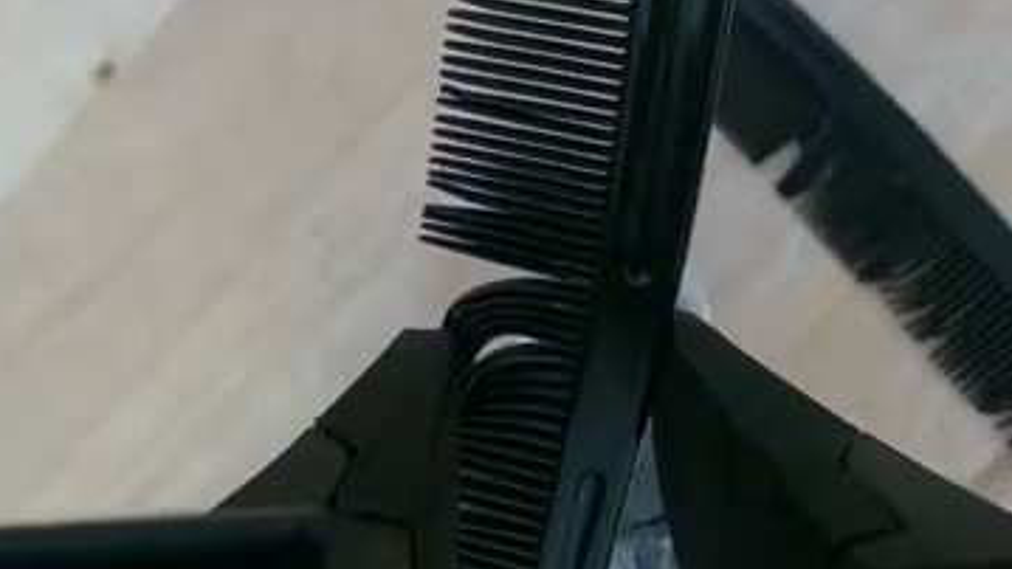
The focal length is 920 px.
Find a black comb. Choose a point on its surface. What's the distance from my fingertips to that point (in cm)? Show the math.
Where the fingertips would meet: at (563, 349), depth ≈ 11.0 cm
Black comb: at (875, 190), depth ≈ 18.5 cm
Ahead = object depth - fingertip depth = 18.5 - 11.0 = 7.5 cm
Right of the fingertips ≈ 7.1 cm
Down from the fingertips ≈ -1.9 cm
Straight-line distance = √(ahead² + right² + down²) = √(7.5² + 7.1² + (-1.9)²) = 10.5 cm
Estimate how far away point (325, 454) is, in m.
0.071
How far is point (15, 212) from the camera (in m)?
0.192
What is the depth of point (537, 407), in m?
0.103
